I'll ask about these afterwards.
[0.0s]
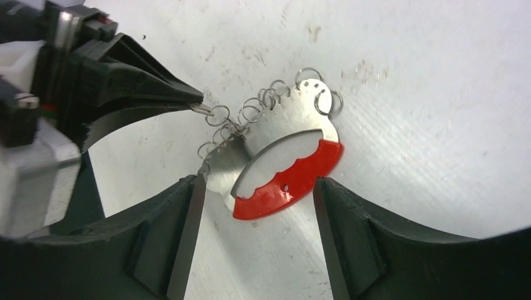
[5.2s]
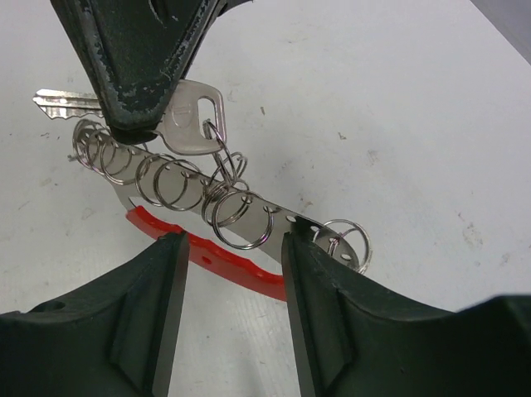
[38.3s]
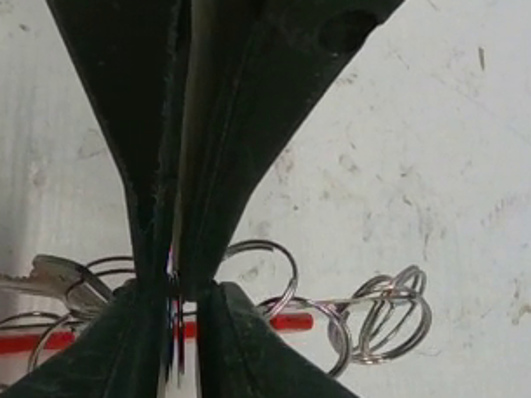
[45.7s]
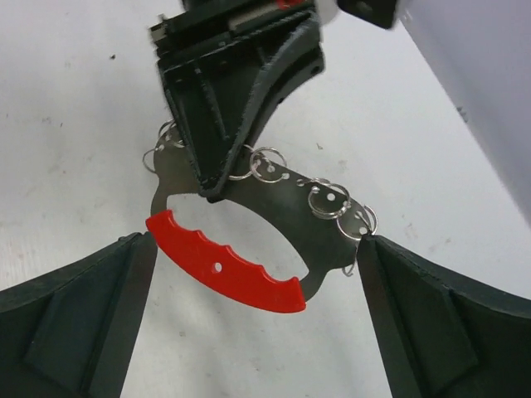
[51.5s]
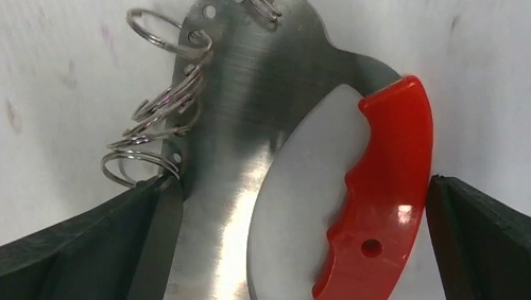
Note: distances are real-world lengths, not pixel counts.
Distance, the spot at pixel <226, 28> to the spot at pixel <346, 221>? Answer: Around 0.072 m.
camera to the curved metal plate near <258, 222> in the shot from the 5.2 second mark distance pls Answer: It's roughly 0.143 m from the lens.
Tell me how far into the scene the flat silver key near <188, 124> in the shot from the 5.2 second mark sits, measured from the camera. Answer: Roughly 0.104 m.
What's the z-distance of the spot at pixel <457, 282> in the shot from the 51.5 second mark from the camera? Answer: Its depth is about 0.116 m.
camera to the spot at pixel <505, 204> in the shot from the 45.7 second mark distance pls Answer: I'd estimate 0.538 m.
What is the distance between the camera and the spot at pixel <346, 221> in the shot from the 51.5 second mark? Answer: The spot at pixel <346, 221> in the shot from the 51.5 second mark sits about 0.153 m away.
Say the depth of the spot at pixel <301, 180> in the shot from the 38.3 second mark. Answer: About 0.309 m from the camera.
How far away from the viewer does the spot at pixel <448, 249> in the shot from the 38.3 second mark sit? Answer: Its depth is about 0.341 m.
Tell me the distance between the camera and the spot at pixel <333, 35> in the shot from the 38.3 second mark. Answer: That's 0.101 m.
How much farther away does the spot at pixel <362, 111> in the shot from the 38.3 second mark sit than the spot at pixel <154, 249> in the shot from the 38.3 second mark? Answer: I'd say 0.201 m.
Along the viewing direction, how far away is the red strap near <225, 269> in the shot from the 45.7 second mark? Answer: Maybe 0.224 m.
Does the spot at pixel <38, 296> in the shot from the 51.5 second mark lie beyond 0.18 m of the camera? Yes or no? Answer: no
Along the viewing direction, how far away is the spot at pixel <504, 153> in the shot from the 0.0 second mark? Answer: Somewhere near 0.165 m.
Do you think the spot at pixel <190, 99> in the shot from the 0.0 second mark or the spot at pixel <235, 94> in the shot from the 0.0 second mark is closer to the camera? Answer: The spot at pixel <190, 99> in the shot from the 0.0 second mark, by the look of it.
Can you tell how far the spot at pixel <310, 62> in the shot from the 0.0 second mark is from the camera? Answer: Close to 0.251 m.
